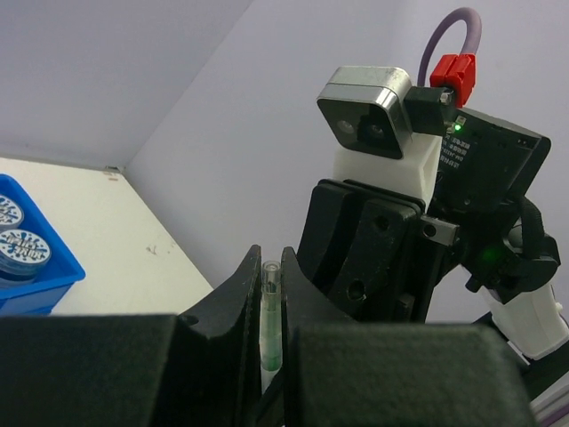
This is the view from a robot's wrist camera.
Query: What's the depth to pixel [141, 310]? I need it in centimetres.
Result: About 59.8 cm.
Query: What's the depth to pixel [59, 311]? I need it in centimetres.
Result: About 48.2 cm.
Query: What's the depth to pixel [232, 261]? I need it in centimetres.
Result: About 84.5 cm.
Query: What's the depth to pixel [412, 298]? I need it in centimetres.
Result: About 17.9 cm.
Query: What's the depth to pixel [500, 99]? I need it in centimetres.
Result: About 63.7 cm.
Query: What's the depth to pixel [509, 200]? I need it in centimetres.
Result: About 23.5 cm.
